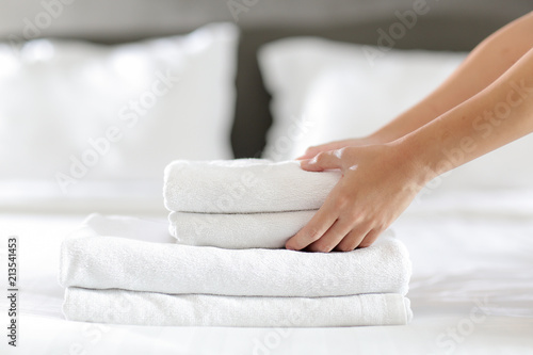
real distance the bottom folded towel seen at <232, 309> to the top towel seen at <244, 187> = 0.122 meters
the bottom folded towel seen at <232, 309> actual length = 0.341 meters
the stack of white towel seen at <229, 256> maximum length = 0.340 meters
